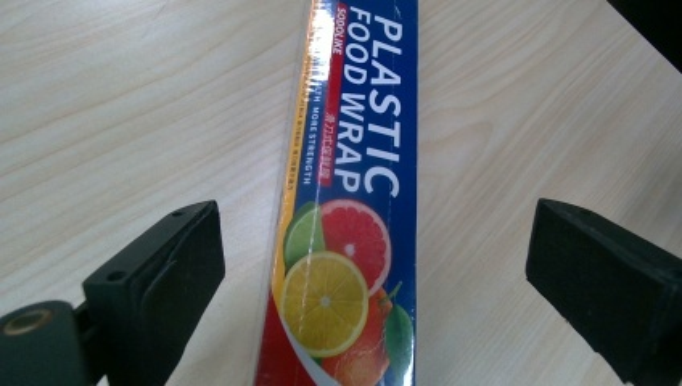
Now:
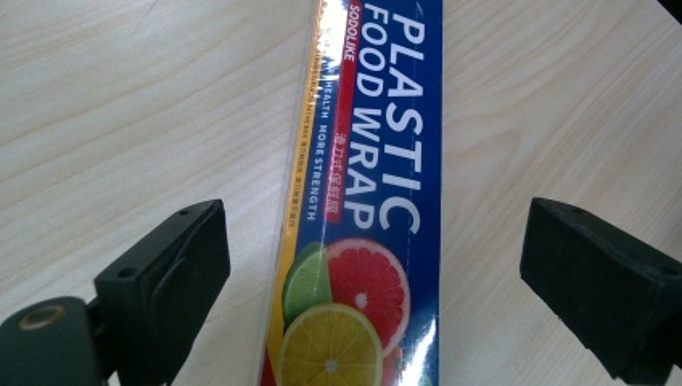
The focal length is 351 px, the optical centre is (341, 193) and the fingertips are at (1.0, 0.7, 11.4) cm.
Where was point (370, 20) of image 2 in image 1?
[355, 20]
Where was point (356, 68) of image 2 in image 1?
[343, 60]
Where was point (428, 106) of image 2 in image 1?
[405, 93]
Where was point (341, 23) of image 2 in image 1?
[330, 23]
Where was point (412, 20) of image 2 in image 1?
[391, 20]
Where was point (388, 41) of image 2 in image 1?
[370, 38]
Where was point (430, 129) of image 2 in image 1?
[407, 111]
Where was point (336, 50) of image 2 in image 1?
[327, 45]
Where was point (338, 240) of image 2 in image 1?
[329, 200]
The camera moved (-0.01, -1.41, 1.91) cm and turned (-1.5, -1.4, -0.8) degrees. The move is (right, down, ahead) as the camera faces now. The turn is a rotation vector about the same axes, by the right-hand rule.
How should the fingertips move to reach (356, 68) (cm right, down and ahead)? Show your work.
Same point in image 1: (343, 60)
Lens distortion: small
With the camera's turn undone = (343, 60) rotated by (1.5, 1.4, 0.8) degrees = (354, 49)
Parallax in y = 49 - 68 = -19 px
Pixels from centre = 49 - 193 = -144 px
Depth = (focal length * move down - pixels from centre * move ahead) / parallax = (351 * (-1.41) - (-144) * 1.91) / (-19) = (-494.91 - (-275.04)) / (-19) = -219.87 / (-19) = 11.6 cm
Right of the camera = (x - centre x) * depth / focal length = (356 - 341) * 11.6 / 351 = 0.5 cm
Down from the camera = (y - centre y) * depth / focal length = (68 - 193) * 11.6 / 351 = -4.1 cm
From the fingertips = (right, down, depth) - fingertips = (0.5, -4.1, 11.6) - (1.0, 0.7, 11.4) = (-0.5, -4.8, 0.2) cm
Between the fingers? no
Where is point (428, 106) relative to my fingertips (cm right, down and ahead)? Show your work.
Same point in image 1: (405, 93)
Lens distortion: small
With the camera's turn undone = (405, 93) rotated by (1.5, 1.4, 0.8) degrees = (416, 83)
Parallax in y = 83 - 106 = -23 px
Pixels from centre = 83 - 193 = -110 px
Depth = (focal length * move down - pixels from centre * move ahead) / parallax = (351 * (-1.41) - (-110) * 1.91) / (-23) = (-494.91 - (-210.1)) / (-23) = -284.81 / (-23) = 12.4 cm
Right of the camera = (x - centre x) * depth / focal length = (428 - 341) * 12.4 / 351 = 3.1 cm
Down from the camera = (y - centre y) * depth / focal length = (106 - 193) * 12.4 / 351 = -3.1 cm
From the fingertips = (right, down, depth) - fingertips = (3.1, -3.1, 12.4) - (1.0, 0.7, 11.4) = (2.1, -3.8, 1.0) cm
Between the fingers? no
